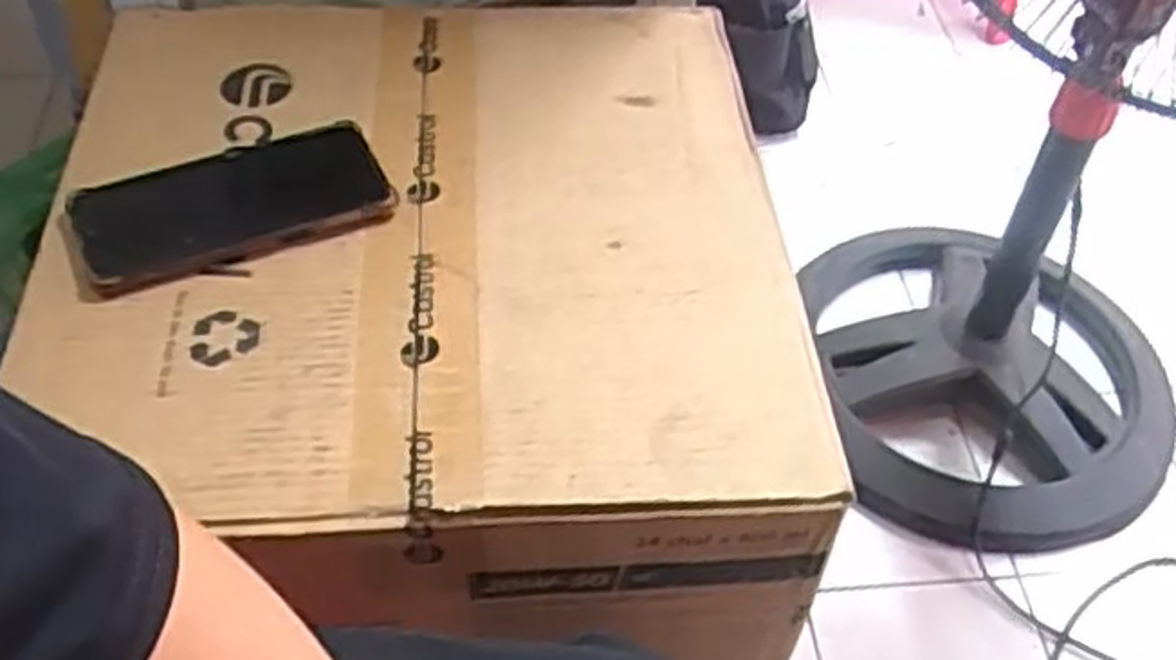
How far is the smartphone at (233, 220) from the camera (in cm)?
62.0
